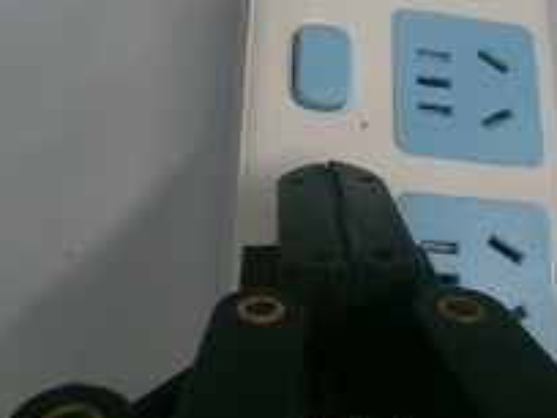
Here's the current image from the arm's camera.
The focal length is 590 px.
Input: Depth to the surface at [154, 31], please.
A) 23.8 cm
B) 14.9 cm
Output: B) 14.9 cm
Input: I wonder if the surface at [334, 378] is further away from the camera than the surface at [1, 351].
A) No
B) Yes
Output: A) No
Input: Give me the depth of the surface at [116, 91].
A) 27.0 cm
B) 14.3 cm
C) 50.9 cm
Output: B) 14.3 cm
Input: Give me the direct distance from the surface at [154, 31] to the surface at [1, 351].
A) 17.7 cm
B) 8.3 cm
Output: B) 8.3 cm
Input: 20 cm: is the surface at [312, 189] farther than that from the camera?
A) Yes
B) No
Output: B) No
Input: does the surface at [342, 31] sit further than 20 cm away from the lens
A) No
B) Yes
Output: A) No
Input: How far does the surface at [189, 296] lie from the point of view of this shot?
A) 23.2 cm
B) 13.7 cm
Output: B) 13.7 cm
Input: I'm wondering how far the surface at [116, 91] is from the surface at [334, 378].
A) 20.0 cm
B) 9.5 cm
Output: B) 9.5 cm
